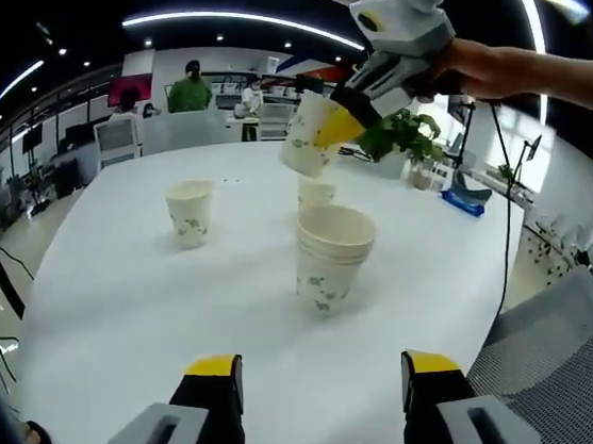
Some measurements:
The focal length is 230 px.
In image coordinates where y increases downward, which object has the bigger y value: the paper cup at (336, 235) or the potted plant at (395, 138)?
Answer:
the paper cup
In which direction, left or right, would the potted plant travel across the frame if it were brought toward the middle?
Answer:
left
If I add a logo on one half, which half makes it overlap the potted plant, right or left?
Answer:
right
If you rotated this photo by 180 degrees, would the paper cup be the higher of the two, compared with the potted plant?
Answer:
yes
